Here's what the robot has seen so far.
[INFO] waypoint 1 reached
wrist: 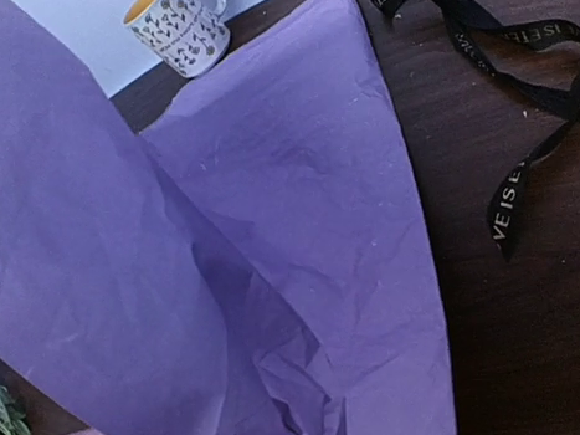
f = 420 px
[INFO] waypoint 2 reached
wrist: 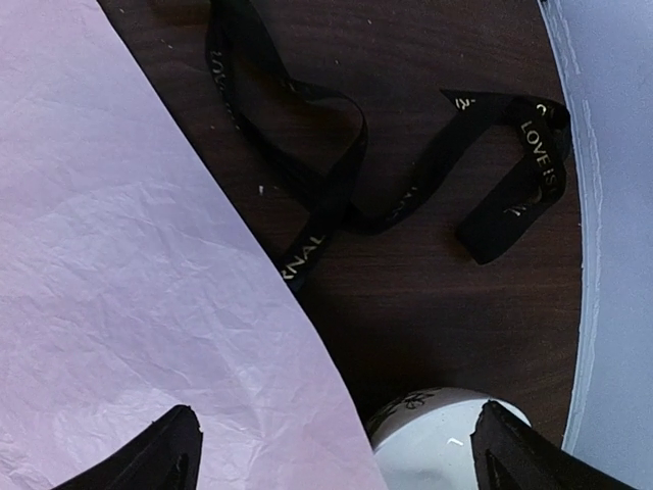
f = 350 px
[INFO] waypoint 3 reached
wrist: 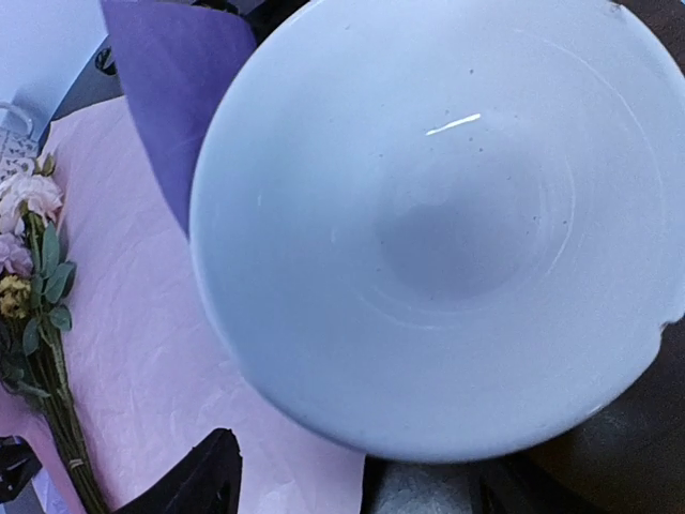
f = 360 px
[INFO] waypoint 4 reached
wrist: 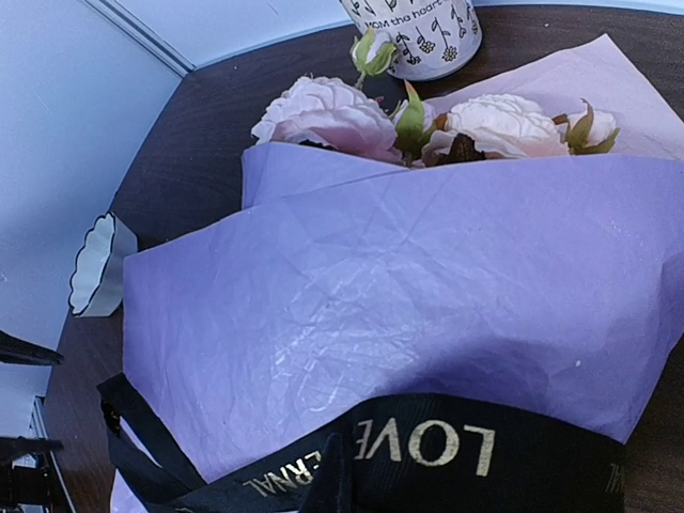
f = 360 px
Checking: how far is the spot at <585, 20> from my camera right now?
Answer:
Roughly 199 millimeters
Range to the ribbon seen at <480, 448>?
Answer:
Roughly 74 millimeters
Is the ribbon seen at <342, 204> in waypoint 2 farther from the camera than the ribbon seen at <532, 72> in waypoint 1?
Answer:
No
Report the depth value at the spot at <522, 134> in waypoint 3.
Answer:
Roughly 90 millimeters
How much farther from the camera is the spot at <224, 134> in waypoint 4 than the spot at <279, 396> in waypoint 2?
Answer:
189 millimeters
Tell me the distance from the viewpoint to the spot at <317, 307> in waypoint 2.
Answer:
Roughly 201 millimeters
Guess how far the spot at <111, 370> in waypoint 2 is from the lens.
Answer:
Roughly 178 millimeters
